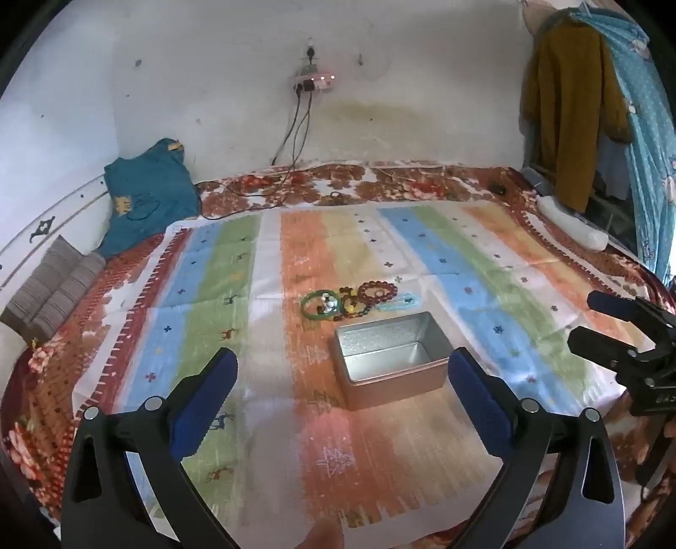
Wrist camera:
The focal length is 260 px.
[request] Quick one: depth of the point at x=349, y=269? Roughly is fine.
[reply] Depth: 0.56 m.
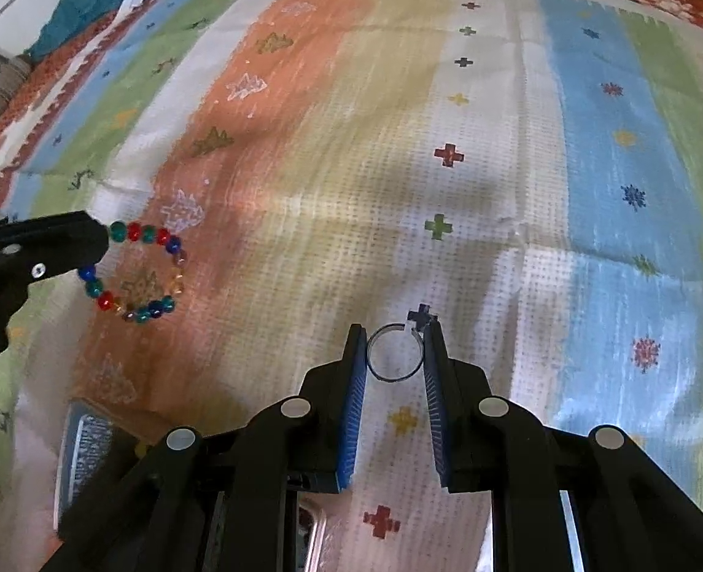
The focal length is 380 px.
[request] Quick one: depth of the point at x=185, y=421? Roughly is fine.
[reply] Depth: 0.21 m.
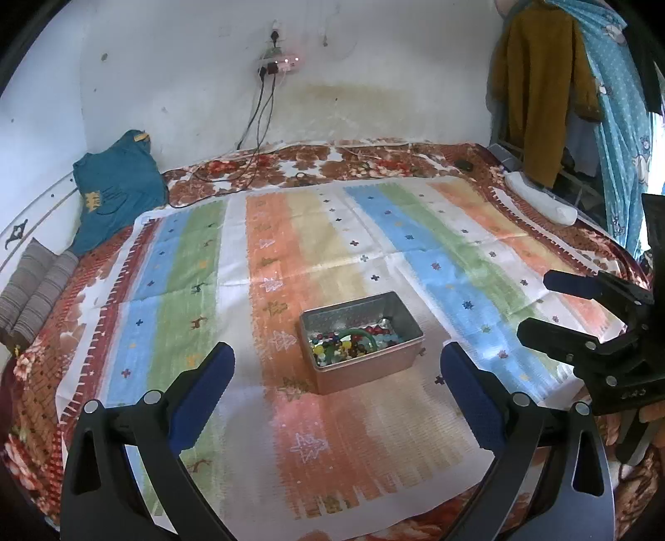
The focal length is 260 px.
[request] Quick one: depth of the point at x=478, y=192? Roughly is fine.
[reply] Depth: 0.86 m.
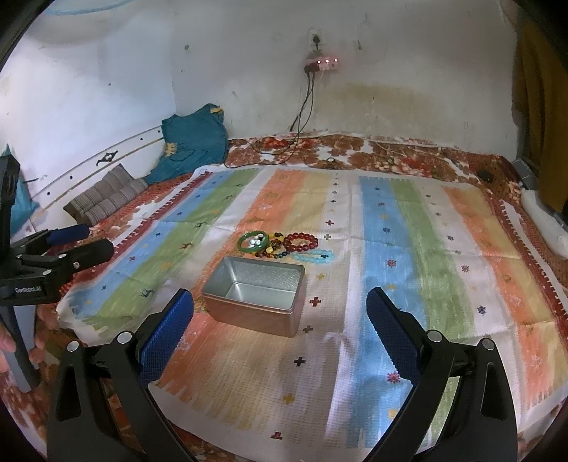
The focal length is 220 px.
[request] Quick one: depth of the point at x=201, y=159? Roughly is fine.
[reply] Depth: 0.97 m.
